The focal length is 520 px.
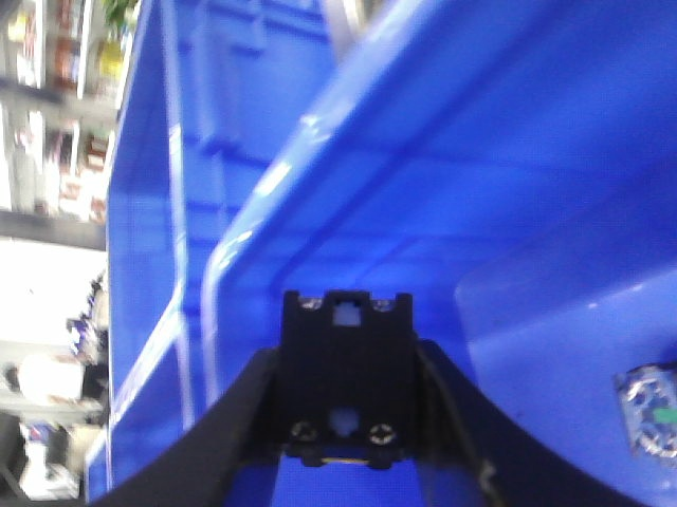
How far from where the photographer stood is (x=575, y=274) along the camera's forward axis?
0.872 feet

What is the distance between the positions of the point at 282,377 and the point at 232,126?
311mm

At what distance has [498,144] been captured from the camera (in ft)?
0.620

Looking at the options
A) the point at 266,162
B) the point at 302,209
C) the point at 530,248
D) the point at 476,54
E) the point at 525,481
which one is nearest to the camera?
the point at 525,481

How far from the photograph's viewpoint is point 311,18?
1.617ft

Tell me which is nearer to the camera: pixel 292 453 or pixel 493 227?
pixel 292 453

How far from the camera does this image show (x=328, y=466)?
25.4cm

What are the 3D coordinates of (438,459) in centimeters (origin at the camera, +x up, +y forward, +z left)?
(-3.0, 7.1, -1.4)

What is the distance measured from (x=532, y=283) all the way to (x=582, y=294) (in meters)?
0.030

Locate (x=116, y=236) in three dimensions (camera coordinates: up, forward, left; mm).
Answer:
(8, 742, 310)

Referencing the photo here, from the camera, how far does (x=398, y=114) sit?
0.164 m

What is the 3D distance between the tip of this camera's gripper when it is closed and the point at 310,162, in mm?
90

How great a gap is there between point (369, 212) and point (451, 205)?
0.037 m

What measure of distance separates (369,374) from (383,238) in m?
0.149

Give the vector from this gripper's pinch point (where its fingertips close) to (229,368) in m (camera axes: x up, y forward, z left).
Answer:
(-0.030, 0.140, 0.055)

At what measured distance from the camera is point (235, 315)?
26.6cm

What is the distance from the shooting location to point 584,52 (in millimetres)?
152

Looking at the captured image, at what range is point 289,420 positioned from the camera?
82 mm

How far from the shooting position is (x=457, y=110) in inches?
6.55

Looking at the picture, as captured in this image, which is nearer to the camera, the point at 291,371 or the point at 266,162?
the point at 291,371

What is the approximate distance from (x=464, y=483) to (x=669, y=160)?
214 mm

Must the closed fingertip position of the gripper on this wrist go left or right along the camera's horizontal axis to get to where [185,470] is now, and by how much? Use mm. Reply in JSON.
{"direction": "left", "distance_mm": 23}

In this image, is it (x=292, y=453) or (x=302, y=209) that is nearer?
(x=292, y=453)

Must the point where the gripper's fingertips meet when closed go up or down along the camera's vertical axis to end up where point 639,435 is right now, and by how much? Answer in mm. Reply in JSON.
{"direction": "down", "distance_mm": 46}

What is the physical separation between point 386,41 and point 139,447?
2.071 ft

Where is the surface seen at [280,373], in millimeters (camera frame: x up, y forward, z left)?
(-26, 103, 11)

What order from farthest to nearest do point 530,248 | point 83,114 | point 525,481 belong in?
point 83,114 → point 530,248 → point 525,481
